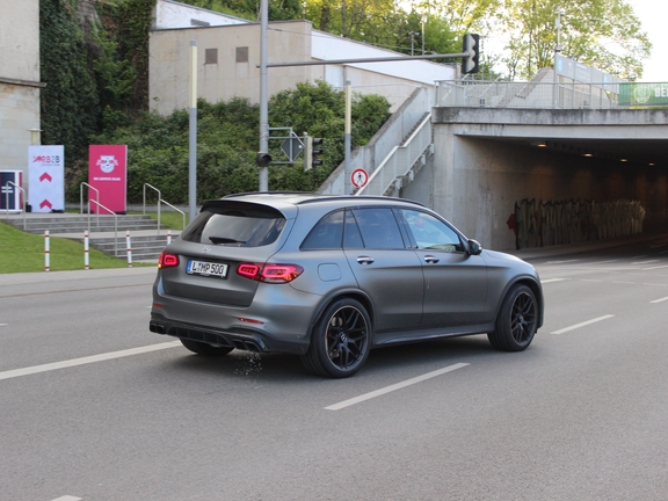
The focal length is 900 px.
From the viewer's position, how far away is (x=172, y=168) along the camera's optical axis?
121 feet

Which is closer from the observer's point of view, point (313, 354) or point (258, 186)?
point (313, 354)

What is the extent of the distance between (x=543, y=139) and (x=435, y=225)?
29.8m

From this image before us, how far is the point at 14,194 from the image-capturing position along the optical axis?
28479 mm

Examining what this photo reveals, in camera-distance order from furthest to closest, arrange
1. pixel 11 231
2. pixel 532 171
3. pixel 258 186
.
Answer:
1. pixel 532 171
2. pixel 258 186
3. pixel 11 231

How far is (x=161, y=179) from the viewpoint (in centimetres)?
3692

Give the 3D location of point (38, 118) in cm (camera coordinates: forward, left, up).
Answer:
(3450, 1130, 504)

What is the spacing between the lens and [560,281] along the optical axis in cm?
2128

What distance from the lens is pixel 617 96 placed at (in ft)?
116

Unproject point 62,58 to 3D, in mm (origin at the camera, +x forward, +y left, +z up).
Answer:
(38805, 11707, 8262)

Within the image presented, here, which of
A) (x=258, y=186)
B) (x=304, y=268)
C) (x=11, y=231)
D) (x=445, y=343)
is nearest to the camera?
(x=304, y=268)

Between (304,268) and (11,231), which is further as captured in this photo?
(11,231)

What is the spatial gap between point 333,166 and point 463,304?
2721 cm

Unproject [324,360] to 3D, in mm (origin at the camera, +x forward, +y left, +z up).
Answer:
(8234, 90, -998)

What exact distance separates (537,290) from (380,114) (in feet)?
97.4

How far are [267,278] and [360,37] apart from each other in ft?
231

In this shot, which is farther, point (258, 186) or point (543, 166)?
point (543, 166)

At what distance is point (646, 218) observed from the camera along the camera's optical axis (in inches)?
2457

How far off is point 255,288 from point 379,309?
1348mm

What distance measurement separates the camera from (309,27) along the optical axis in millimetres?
39553

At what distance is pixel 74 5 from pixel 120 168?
46.9ft

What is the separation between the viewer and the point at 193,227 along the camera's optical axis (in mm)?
8938

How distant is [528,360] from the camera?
9924 millimetres
